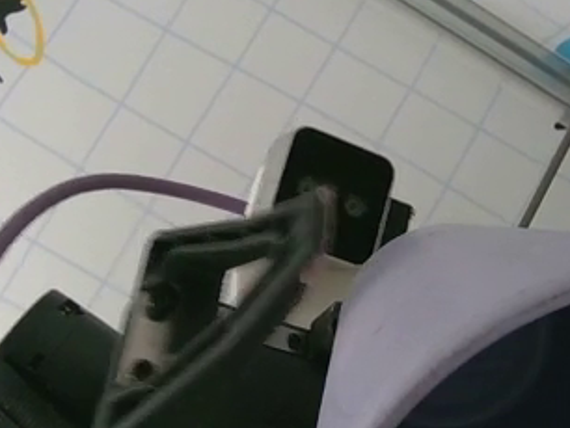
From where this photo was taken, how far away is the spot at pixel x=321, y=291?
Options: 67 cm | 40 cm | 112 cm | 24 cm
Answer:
24 cm
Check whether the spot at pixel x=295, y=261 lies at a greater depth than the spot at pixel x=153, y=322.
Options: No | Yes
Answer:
No
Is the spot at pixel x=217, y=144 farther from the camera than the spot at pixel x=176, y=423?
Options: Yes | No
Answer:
Yes
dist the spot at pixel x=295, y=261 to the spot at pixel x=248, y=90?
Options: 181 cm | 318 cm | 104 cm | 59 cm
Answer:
59 cm
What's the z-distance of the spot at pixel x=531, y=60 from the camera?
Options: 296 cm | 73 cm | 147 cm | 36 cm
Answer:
73 cm
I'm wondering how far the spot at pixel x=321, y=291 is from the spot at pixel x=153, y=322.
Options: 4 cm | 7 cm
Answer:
7 cm
